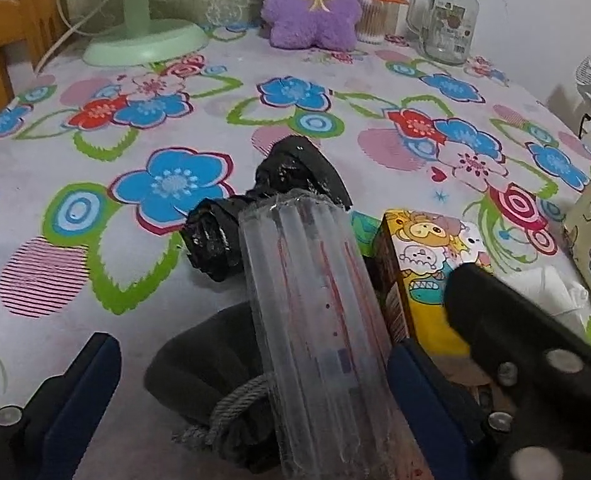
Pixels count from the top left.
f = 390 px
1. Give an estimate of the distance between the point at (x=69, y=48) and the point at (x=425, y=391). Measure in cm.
roughly 63.7 centimeters
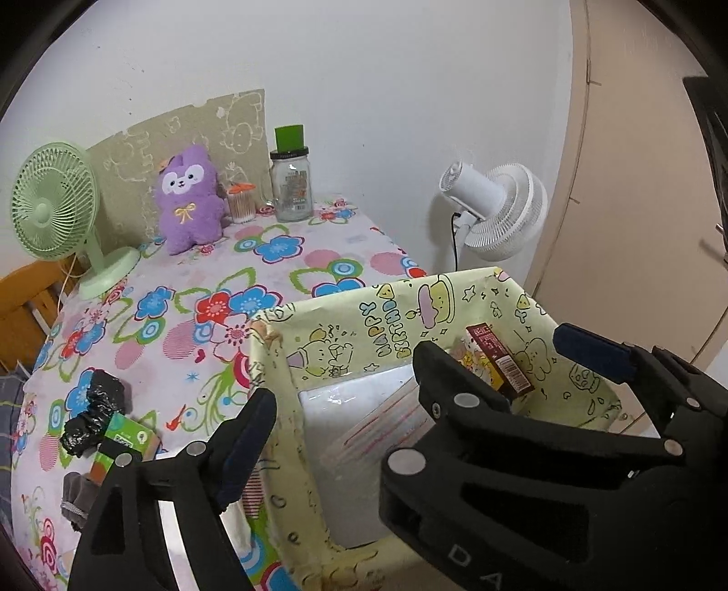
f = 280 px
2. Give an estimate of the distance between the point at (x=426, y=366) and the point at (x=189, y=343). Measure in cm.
roughly 29.3 centimeters
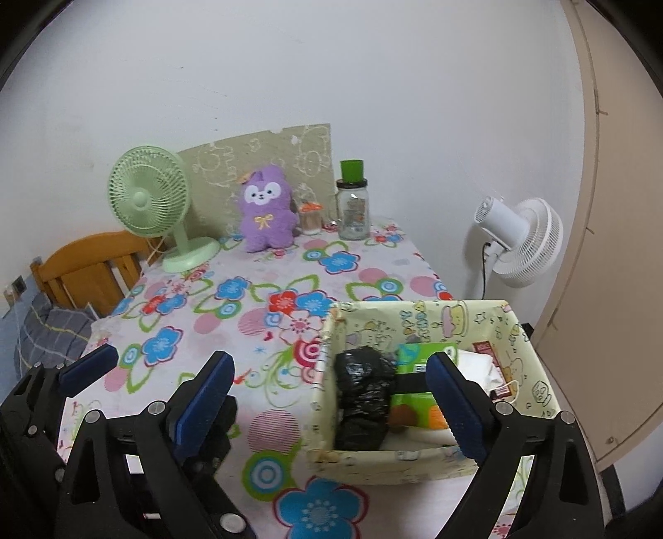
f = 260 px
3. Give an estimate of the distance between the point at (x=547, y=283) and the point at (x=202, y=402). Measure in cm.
roughly 144.6 centimeters
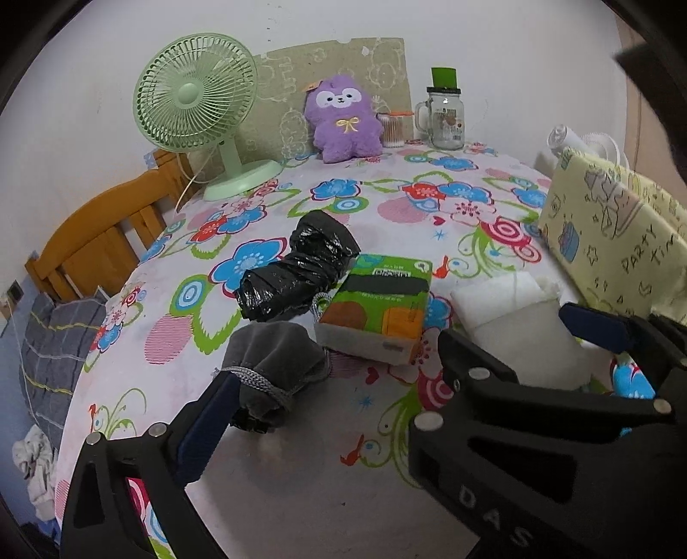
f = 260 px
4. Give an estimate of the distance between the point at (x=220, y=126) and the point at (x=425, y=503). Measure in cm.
roughly 51.0 centimeters
